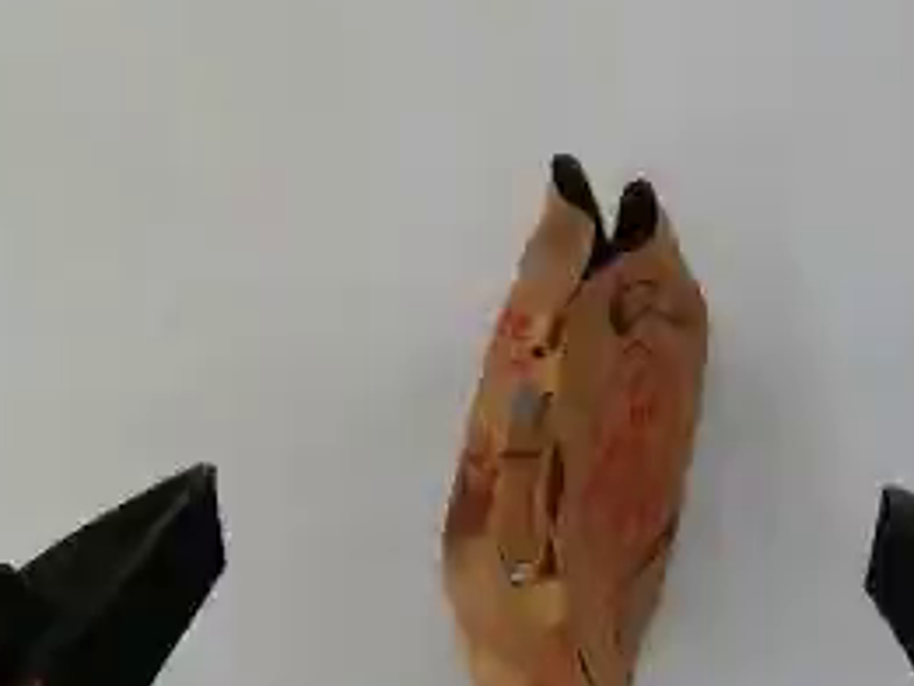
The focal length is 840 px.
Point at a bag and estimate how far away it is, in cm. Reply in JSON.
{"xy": [586, 505], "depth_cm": 47.8}
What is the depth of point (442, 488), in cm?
75.0
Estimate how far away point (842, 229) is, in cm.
78.5
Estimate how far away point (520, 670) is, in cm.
45.4
